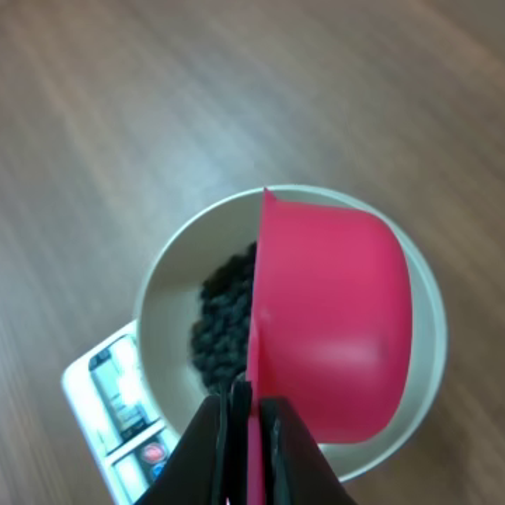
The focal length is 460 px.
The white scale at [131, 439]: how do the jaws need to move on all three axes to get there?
0.08 meters to the left, 0.18 meters down, 0.16 meters forward
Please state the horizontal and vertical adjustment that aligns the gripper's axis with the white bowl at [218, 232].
0.02 meters to the left, 0.04 meters down
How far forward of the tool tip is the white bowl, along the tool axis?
0.20 meters
